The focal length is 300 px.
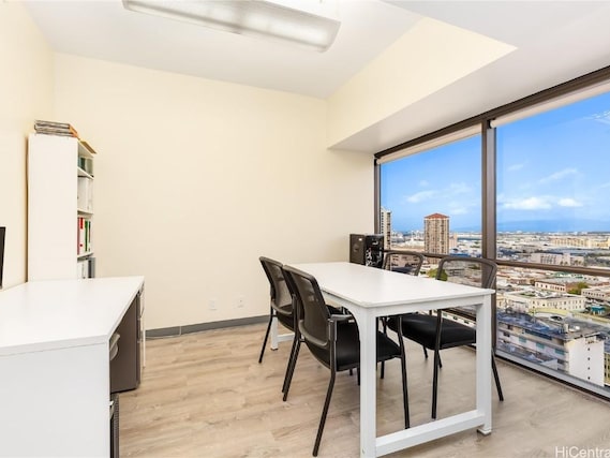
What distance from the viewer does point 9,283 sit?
2.00m

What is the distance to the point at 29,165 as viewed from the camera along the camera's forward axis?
2.27 metres

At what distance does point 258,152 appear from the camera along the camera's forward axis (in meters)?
3.76

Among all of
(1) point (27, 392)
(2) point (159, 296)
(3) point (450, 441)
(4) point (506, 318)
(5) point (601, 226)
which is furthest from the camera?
(2) point (159, 296)

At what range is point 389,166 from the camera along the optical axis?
440 cm

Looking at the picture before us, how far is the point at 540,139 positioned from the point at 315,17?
209 centimetres

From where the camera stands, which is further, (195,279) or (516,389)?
(195,279)

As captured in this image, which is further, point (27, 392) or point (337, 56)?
point (337, 56)

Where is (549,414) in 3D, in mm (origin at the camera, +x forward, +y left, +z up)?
(1952, -1543, -1172)

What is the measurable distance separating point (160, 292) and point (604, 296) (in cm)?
387

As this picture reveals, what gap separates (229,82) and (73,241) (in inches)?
94.5

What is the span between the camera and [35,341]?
984 millimetres

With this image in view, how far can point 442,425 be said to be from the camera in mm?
1698

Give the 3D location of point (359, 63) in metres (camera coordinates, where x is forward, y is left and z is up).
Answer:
(3.22, -0.57, 1.74)

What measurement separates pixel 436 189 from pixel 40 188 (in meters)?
3.79

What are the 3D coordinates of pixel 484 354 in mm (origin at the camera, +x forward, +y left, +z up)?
(1814, -1054, -739)

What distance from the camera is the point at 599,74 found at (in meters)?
2.14

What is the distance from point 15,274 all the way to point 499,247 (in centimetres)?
388

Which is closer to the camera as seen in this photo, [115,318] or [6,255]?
[115,318]

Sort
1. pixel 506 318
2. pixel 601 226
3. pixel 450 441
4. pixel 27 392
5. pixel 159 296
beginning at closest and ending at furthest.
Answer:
pixel 27 392 → pixel 450 441 → pixel 601 226 → pixel 506 318 → pixel 159 296

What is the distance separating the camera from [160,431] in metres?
1.77

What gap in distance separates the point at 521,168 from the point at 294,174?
2.41m

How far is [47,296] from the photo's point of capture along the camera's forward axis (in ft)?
5.60
